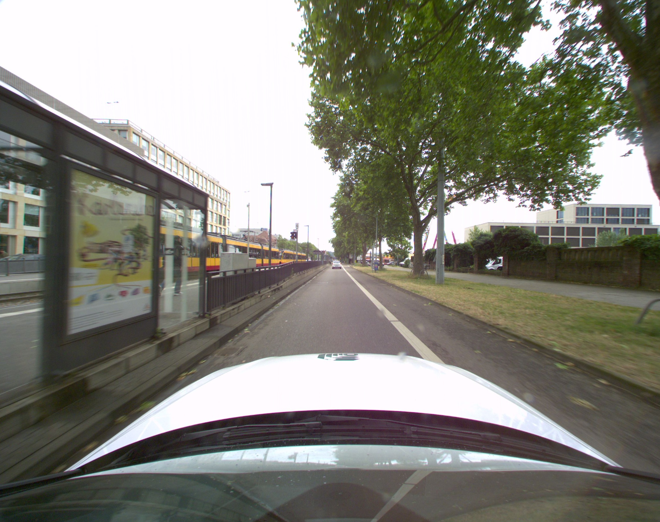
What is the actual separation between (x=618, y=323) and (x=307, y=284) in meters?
14.1

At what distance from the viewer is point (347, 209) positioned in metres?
36.6

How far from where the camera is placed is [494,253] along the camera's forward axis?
85.6ft

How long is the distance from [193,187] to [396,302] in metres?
7.18

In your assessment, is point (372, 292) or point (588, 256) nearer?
point (372, 292)

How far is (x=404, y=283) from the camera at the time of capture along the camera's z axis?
14924 millimetres

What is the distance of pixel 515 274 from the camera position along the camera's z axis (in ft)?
69.9

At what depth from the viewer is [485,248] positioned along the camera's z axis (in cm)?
2586

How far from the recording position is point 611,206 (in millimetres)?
78364

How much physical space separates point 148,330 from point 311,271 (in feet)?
75.8

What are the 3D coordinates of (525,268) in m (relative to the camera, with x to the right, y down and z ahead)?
(15.60, 0.71, 20.16)

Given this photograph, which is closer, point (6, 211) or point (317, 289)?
point (317, 289)

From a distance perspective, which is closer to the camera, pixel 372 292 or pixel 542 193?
pixel 372 292

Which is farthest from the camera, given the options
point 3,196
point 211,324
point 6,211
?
point 6,211

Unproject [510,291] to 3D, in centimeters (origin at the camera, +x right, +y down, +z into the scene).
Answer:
(816, 148, 1146)

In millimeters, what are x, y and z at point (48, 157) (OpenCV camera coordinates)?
(-2746, -964, 2370)

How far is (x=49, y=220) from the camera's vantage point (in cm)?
244

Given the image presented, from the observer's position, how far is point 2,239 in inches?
1204

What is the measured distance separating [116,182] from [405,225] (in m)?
31.7

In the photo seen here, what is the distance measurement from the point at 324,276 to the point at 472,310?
18814mm

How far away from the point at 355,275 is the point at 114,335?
76.0 feet

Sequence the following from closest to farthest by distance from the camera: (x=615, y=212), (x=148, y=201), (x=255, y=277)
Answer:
(x=148, y=201) → (x=255, y=277) → (x=615, y=212)

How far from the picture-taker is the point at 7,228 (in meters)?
27.0
